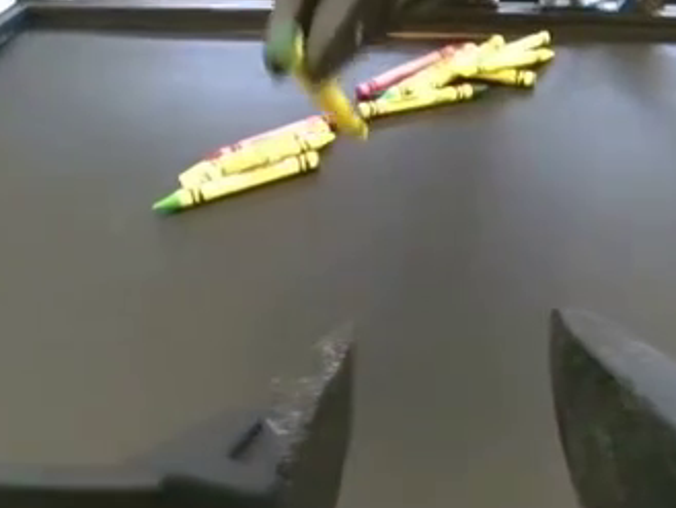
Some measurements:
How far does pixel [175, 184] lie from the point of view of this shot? approximately 366 mm
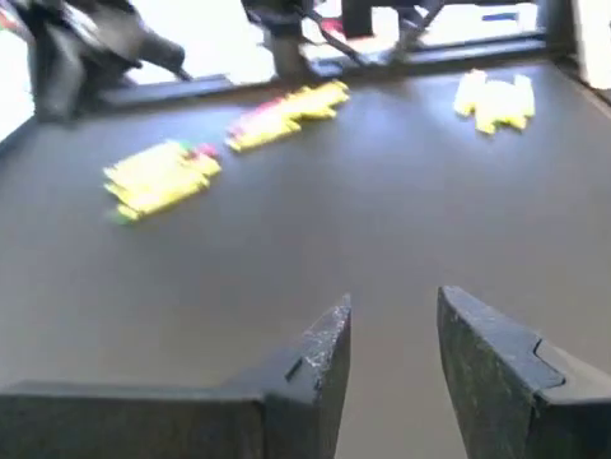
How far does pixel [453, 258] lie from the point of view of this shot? approximately 289 mm
